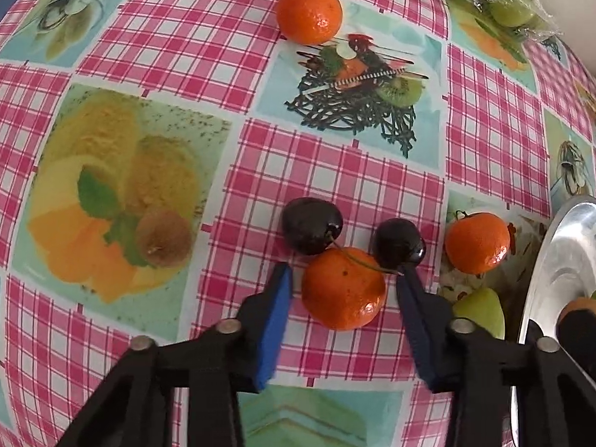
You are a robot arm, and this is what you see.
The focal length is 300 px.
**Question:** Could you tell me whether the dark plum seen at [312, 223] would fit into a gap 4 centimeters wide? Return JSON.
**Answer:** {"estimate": true}

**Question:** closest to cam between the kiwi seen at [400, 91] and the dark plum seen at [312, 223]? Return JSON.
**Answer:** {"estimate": "dark plum"}

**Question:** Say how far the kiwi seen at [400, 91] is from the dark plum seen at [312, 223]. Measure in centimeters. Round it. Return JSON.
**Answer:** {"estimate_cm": 11}

